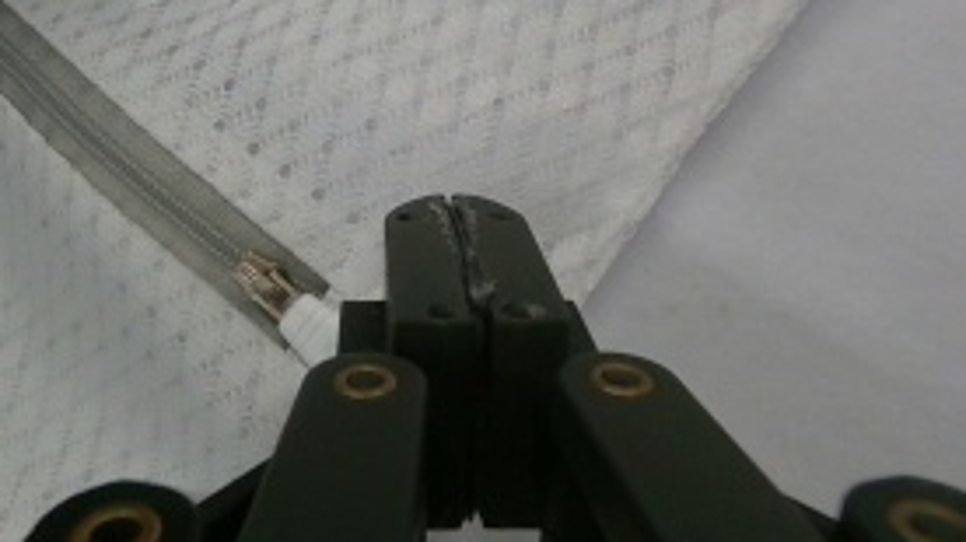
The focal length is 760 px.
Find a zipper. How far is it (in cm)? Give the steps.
Position in the image: (85, 134)
Edges: (39, 129), (86, 77)
Apparent size = √((86 − 39)² + (129 − 77)²) = 70 px
True size ≈ 1.5 cm
Distance from the camera = focal length × true size / apparent size = 760 × 1.5 / 70 = 16.3 cm
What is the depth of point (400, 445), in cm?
6.1
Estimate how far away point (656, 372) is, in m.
0.070
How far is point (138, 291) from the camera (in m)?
0.144
